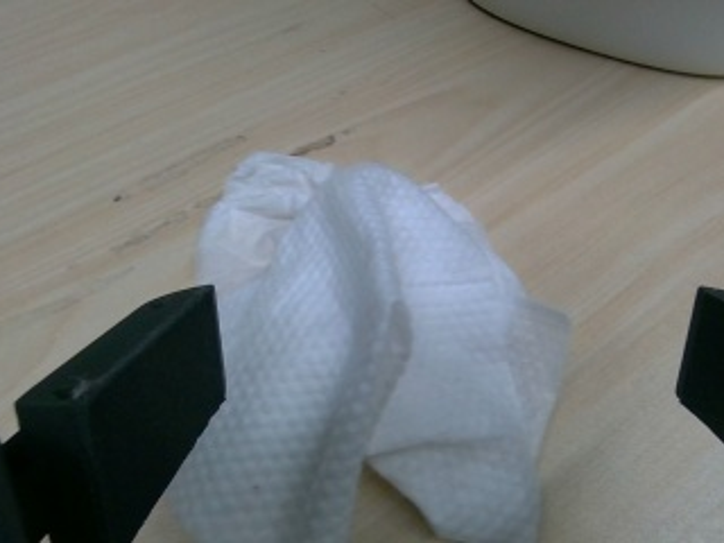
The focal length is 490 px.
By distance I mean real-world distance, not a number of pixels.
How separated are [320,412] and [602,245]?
11.2 centimetres

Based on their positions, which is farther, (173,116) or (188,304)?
(173,116)

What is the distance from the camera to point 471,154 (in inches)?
7.53

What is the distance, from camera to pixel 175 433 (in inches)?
3.17

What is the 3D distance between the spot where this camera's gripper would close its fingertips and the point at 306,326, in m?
0.040

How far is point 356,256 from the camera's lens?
0.415ft

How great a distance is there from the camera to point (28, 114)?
234mm

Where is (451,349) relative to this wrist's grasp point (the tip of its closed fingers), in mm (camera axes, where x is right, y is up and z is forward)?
(6, -15, 29)

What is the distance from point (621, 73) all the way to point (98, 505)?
9.34 inches

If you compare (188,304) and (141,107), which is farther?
(141,107)

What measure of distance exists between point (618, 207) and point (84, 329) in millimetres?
189

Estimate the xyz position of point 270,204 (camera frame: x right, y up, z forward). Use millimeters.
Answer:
(-33, 25, 185)

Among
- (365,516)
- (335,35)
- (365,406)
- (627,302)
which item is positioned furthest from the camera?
(335,35)

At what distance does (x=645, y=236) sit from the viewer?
16.3cm

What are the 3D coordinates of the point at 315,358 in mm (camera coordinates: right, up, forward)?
(-11, -22, 126)

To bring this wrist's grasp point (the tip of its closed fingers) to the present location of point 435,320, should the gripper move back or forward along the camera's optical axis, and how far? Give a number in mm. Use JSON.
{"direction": "forward", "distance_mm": 30}

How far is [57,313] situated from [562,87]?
0.214m

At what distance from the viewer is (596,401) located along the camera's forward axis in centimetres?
13.6

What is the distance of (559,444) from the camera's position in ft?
0.433

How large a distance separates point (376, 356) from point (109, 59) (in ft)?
0.747

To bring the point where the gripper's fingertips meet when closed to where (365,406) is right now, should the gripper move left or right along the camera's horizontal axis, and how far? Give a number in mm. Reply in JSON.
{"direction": "left", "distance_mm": 19}

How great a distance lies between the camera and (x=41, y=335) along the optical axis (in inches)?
6.71

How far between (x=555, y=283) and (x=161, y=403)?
4.93 inches

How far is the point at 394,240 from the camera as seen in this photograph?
146mm

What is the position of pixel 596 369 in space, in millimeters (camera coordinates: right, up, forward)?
(70, -30, 141)

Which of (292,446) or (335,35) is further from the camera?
(335,35)

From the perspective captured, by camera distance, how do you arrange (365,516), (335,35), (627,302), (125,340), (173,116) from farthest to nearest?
(335,35)
(173,116)
(627,302)
(365,516)
(125,340)
